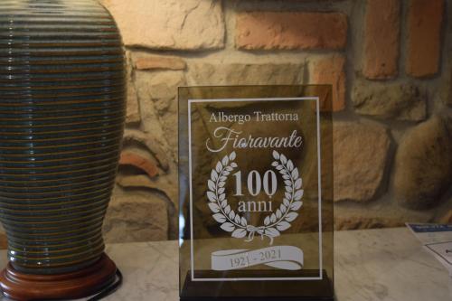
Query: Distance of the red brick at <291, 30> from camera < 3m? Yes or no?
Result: yes
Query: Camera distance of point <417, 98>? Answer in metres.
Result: Depth: 2.14m.
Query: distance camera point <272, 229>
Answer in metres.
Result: It's roughly 1.67m from the lens.
